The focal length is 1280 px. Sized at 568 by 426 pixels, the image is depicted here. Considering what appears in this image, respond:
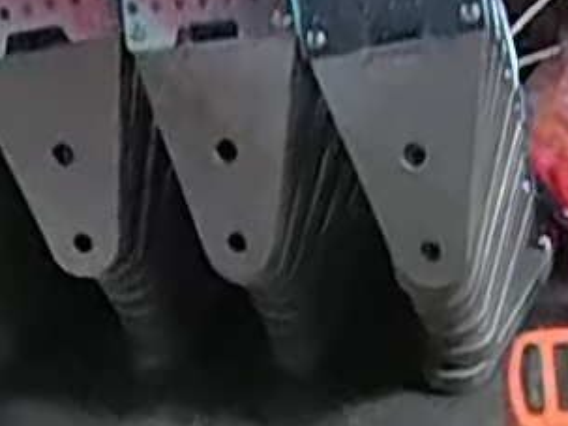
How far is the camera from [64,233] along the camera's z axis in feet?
1.754

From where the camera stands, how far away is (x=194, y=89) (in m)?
0.504

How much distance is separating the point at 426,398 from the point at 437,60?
15.1 cm

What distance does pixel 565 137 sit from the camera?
24.39 inches

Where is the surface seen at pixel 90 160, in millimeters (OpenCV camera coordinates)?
(-76, -20, 524)

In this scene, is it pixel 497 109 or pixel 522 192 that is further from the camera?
pixel 522 192

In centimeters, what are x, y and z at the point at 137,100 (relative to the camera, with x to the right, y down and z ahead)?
(-5.7, -4.4, 52.0)

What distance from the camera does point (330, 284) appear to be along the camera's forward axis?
21.67 inches

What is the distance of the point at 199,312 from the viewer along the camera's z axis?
0.578 metres

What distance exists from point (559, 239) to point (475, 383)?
0.314ft

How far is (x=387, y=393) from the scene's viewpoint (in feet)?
1.801

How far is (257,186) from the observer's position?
0.500 meters

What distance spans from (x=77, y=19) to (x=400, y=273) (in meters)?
0.158

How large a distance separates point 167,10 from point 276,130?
62 mm

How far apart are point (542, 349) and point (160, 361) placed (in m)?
0.208

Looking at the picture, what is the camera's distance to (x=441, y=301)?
0.527 metres

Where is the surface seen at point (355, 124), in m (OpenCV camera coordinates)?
(0.027, -0.033, 0.480)

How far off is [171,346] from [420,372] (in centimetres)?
11.6

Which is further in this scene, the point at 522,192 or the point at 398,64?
the point at 522,192

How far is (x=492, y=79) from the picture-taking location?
1.615 ft
